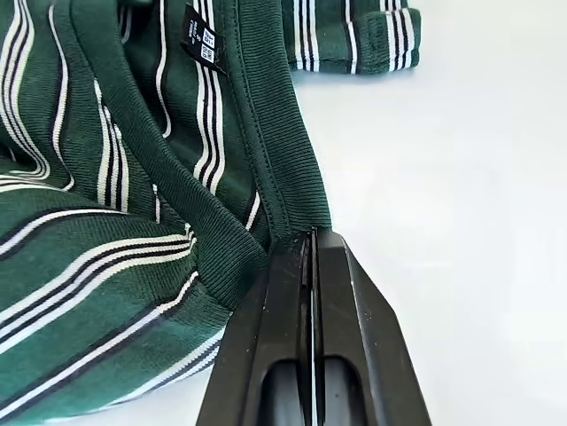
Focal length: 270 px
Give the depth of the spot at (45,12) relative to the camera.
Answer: 4.5 in
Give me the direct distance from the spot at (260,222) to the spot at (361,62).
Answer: 3.9 in
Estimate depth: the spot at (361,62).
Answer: 5.3 in
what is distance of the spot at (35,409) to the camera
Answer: 3.1 in
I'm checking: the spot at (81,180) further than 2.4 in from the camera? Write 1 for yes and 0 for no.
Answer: 1
